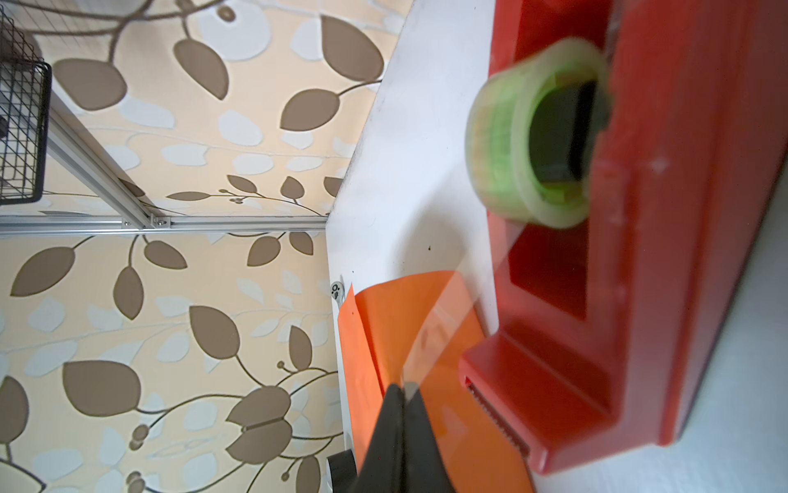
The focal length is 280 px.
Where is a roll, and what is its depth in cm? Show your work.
Position in the image: (503, 140)
Edges: (469, 112), (595, 140)
Size in pixels = √((595 − 469)² + (140 − 112)²) = 129 px
Physical size ≈ 3.3 cm
Distance = focal length × physical size / size in pixels = 280 × 3.3 / 129 = 7.2 cm
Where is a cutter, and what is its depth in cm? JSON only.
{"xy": [497, 420], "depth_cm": 9.6}
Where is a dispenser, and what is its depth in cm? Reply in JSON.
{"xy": [682, 255], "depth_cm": 7.0}
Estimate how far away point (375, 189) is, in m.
0.399
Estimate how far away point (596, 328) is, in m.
0.080
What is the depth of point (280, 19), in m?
0.311
